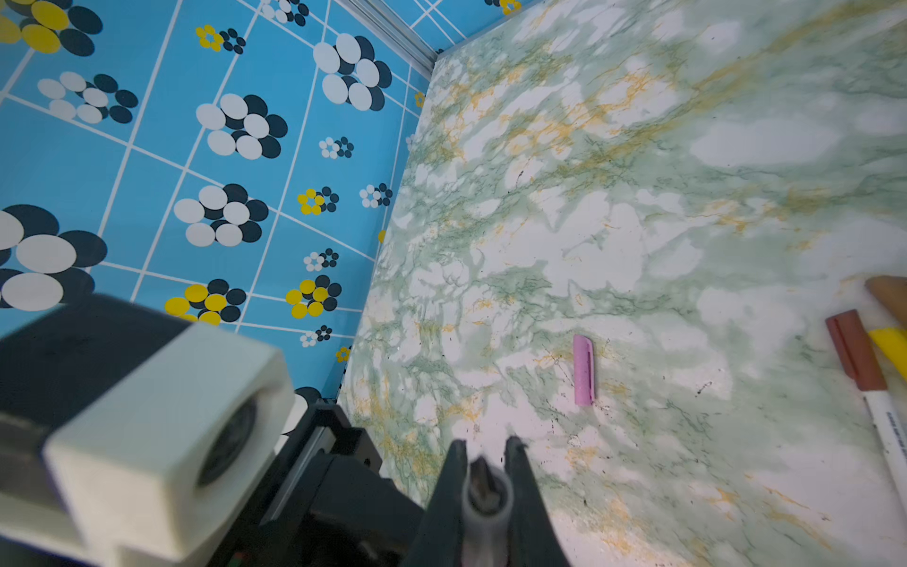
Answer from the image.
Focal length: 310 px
**Question:** Imagine showing someone this image flipped left-to-right; which object would they see farther right, the brown cap at pixel (851, 341) or the pink pen cap at pixel (584, 371)?
(A) the pink pen cap
(B) the brown cap
**Answer:** A

**Question:** If a divider is placed between the brown cap at pixel (851, 341) and the pink pen cap at pixel (584, 371), on which side of it in the image does the brown cap at pixel (851, 341) end up, left or right?
(A) left
(B) right
**Answer:** B

